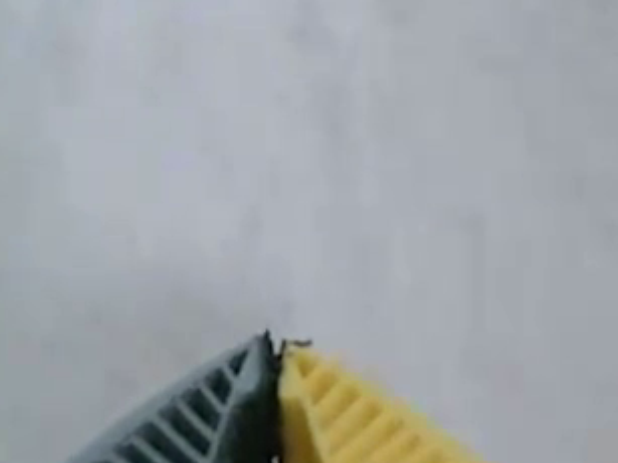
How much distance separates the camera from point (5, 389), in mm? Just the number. 169
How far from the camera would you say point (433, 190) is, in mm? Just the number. 165
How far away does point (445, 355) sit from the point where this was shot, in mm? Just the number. 156
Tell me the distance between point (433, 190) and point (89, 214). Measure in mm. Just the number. 66
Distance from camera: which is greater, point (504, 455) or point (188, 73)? point (188, 73)
